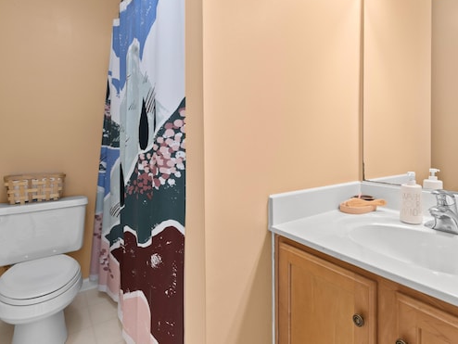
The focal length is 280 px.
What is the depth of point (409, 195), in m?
1.078
